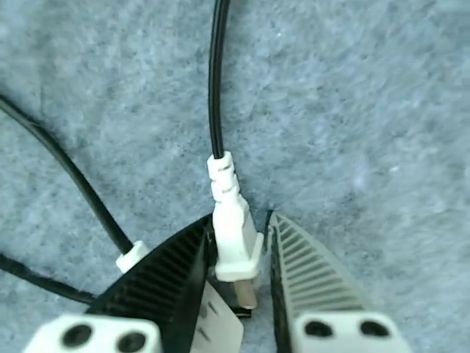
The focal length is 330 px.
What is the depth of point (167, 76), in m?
0.097
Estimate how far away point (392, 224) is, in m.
0.121
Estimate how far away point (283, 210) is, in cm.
11.8
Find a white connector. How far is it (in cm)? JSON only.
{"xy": [239, 240], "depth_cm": 11.0}
